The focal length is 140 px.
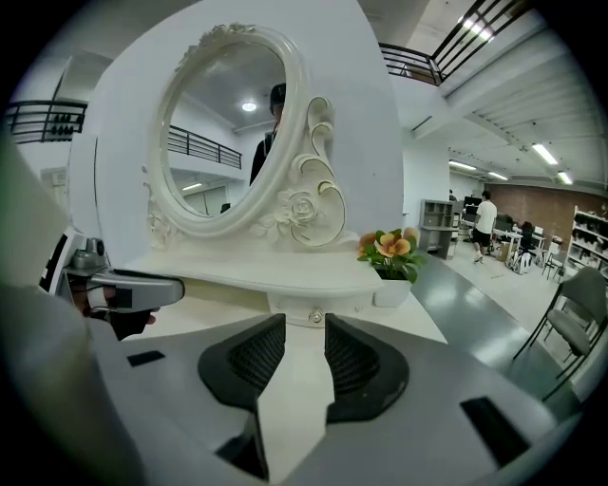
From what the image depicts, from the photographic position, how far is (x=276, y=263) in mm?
268

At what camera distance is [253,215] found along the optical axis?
292 mm

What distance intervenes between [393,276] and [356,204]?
0.542 ft

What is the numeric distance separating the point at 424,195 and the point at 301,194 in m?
3.46

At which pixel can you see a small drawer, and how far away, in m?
(334, 306), 0.198 m

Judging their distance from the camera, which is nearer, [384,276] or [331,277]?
[331,277]

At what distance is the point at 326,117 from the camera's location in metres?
0.22

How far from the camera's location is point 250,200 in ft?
0.91

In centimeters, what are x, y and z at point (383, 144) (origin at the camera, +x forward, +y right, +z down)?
(25.5, 16.9, -21.5)

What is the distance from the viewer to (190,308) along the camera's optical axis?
25.8 cm

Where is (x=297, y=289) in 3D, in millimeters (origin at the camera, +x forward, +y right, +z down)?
(182, -10, 60)

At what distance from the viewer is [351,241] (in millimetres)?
282

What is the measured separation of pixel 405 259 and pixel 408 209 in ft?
10.54

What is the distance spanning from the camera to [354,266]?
23.4cm

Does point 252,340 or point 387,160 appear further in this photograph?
point 387,160

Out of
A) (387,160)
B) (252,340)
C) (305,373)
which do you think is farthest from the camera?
(387,160)

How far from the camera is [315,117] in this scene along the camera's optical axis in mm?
221

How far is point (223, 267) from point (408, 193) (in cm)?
340.0
